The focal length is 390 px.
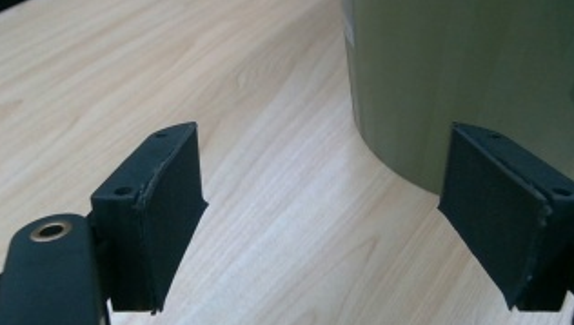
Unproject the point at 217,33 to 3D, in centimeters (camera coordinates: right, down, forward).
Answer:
(-6.3, -11.6, 34.9)

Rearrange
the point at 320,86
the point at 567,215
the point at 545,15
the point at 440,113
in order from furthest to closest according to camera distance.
1. the point at 320,86
2. the point at 440,113
3. the point at 545,15
4. the point at 567,215

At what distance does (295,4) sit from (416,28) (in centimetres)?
24.4

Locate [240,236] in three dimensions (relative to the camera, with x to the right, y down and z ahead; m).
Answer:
(-0.025, 0.040, 0.213)

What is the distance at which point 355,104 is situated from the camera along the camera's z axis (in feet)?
0.784

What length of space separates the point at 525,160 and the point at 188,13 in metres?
0.360

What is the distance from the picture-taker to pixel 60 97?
311 millimetres

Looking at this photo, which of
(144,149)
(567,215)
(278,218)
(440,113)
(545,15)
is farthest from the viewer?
(278,218)

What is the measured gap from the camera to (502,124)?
15.9cm

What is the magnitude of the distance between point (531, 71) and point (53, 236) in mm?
151

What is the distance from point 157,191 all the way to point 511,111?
0.140 m

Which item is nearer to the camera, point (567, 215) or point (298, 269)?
point (567, 215)

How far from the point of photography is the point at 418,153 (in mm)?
201

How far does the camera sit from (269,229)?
0.214 m

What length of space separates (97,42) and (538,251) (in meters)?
0.387

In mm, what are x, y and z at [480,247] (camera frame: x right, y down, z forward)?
(45, 20, 91)

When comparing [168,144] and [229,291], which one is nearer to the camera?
[168,144]

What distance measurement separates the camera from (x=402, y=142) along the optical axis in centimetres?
20.5

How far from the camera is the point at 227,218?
0.726 ft

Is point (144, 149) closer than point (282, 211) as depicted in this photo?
Yes

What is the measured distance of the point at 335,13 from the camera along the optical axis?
34.9 cm

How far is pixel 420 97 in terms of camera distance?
173 mm

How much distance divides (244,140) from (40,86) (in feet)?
0.641
